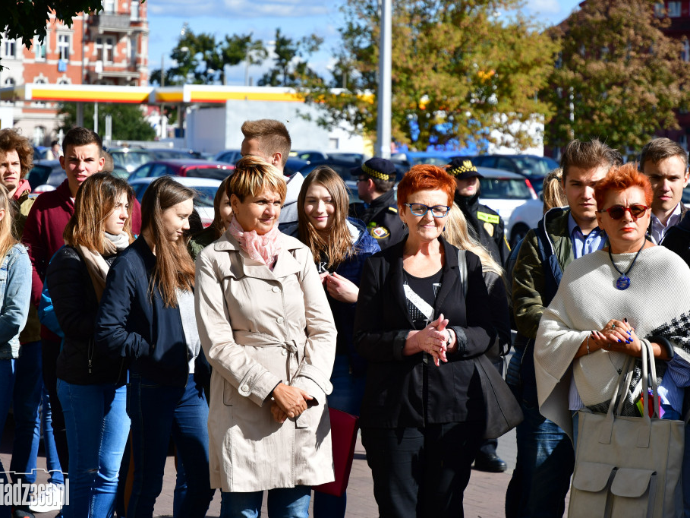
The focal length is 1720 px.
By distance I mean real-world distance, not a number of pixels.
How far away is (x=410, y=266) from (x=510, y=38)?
42945 mm

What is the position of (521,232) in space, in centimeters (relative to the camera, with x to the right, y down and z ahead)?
(369, -55, 3605)

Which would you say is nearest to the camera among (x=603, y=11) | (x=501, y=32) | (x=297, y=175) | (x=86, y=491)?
(x=86, y=491)

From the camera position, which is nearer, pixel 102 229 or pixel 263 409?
pixel 263 409

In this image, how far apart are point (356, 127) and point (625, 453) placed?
4867cm

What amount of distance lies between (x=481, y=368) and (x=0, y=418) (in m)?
2.93

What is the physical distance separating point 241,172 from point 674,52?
65012 mm

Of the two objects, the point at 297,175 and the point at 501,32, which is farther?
the point at 501,32

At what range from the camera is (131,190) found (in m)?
9.40

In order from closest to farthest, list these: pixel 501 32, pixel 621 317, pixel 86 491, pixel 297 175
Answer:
pixel 621 317 → pixel 86 491 → pixel 297 175 → pixel 501 32

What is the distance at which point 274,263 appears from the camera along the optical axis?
761 centimetres

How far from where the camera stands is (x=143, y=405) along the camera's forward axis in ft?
27.4

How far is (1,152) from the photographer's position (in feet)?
39.5

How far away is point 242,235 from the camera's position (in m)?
7.64

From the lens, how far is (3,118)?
63896mm

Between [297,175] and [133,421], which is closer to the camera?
[133,421]

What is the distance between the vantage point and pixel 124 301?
8320mm

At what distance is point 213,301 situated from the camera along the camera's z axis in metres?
7.37

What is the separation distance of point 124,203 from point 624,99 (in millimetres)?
61278

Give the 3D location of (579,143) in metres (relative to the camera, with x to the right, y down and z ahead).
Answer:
(1.20, -0.59, 8.77)

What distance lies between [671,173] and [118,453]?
335cm

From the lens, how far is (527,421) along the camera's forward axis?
846 centimetres

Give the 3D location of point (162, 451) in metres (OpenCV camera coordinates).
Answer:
(-0.89, 0.94, 8.40)
